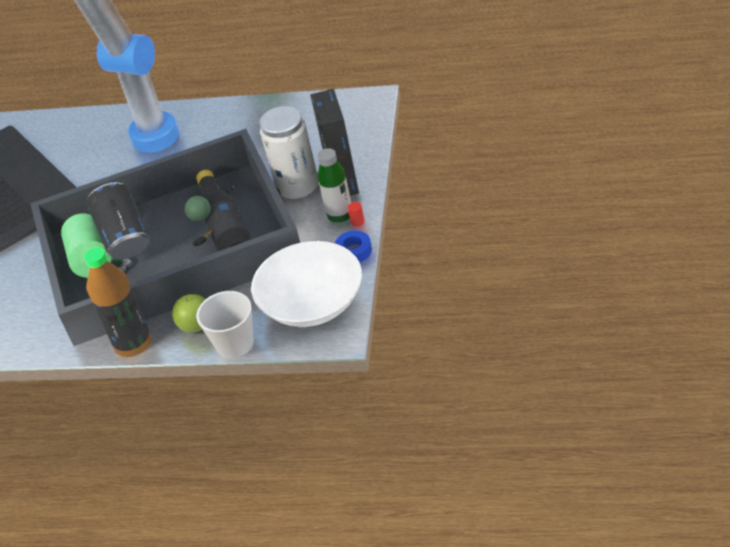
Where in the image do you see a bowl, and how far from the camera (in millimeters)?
(307, 283), 1930 millimeters

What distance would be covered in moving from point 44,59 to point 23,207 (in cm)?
167.2

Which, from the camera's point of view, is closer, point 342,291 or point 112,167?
point 342,291

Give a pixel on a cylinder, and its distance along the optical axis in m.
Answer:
(356, 213), 1.995 m

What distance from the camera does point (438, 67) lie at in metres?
3.36

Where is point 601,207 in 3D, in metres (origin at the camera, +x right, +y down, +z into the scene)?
(0.569, -0.159, 2.858)

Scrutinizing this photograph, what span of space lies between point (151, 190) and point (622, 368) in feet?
3.47

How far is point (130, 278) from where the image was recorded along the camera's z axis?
200.6cm

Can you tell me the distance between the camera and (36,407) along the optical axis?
2.68 m

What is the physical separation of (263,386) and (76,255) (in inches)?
29.98

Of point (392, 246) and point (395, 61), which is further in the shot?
point (395, 61)

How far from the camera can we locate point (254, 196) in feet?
6.92

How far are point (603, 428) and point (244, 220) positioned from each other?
87.0 centimetres

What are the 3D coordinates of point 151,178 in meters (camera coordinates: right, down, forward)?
(-0.379, -0.170, 2.115)

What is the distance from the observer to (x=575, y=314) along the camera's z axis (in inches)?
103.57

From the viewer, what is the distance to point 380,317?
2712mm

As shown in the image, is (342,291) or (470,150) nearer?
(342,291)

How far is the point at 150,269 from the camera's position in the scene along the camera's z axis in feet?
6.61

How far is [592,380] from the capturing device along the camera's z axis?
249.3cm
